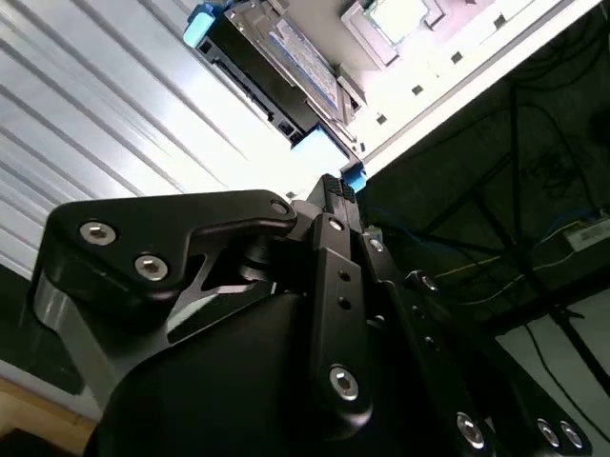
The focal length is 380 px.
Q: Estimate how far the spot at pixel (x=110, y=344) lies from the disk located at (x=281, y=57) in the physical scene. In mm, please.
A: Roughly 173 mm in a straight line.
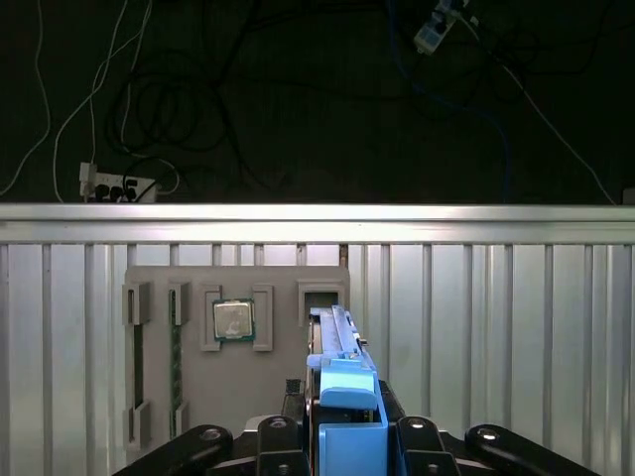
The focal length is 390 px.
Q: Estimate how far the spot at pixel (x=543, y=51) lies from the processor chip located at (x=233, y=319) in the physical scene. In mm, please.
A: Roughly 1328 mm in a straight line.
